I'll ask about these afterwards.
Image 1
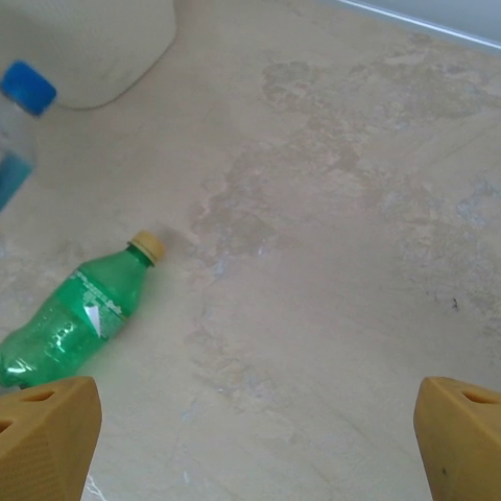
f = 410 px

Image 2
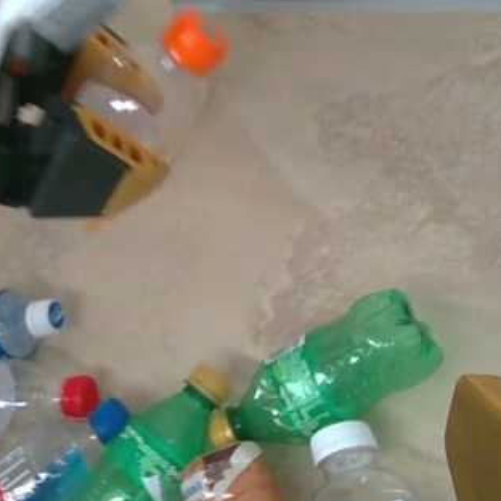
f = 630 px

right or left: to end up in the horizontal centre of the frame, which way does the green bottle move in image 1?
right
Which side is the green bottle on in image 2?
right
